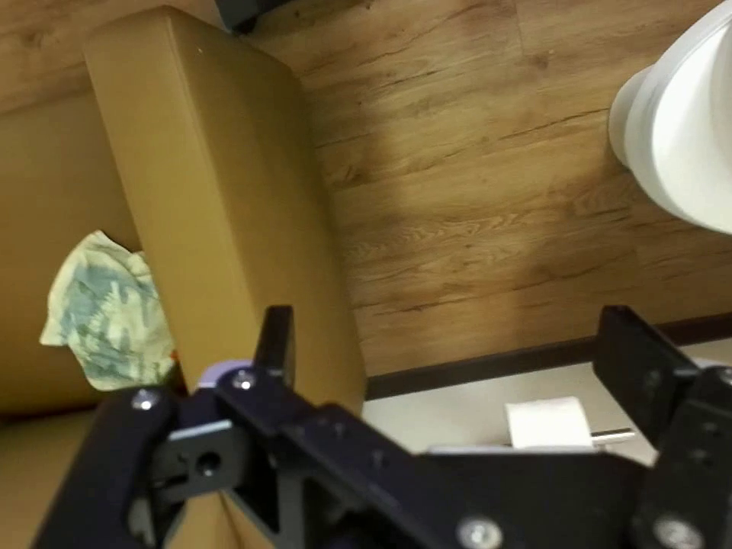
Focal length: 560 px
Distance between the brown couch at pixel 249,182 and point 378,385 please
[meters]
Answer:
0.75 metres.
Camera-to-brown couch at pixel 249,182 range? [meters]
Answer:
0.70 metres.
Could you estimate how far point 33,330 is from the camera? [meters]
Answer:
0.90 metres.
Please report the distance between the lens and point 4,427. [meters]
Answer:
0.98 metres.
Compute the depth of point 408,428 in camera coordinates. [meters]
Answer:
1.16 metres.
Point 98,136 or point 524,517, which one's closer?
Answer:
Point 524,517.
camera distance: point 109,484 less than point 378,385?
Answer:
Yes.
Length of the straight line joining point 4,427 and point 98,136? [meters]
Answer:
0.57 metres.
